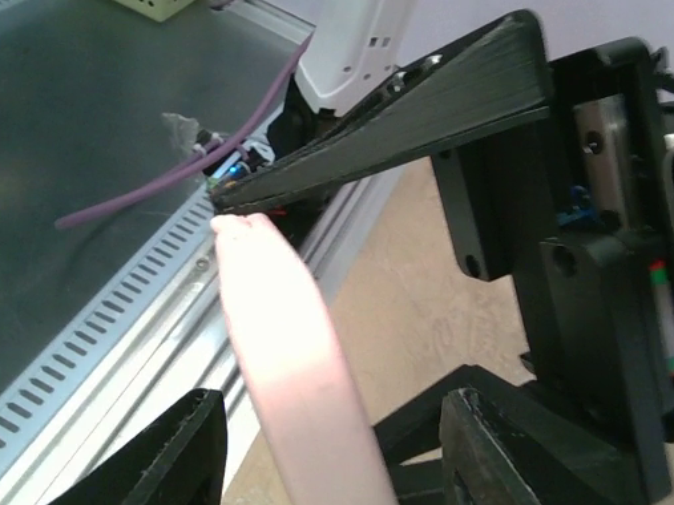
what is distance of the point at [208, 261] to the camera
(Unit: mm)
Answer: About 470 mm from the camera.
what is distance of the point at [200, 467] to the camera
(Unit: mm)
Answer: About 83 mm from the camera.
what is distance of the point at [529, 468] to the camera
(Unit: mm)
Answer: About 65 mm from the camera.
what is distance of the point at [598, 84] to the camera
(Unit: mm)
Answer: About 118 mm from the camera.
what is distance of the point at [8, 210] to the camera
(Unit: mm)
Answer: About 448 mm from the camera.
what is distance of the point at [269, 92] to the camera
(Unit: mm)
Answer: About 615 mm from the camera.
